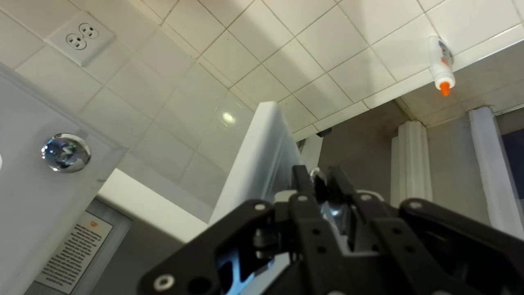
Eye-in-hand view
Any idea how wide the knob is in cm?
3.1 centimetres.
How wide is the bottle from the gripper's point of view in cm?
3.7 centimetres.
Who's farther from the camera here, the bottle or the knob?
The bottle.
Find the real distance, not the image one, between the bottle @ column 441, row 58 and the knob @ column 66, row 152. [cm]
57.5 centimetres.
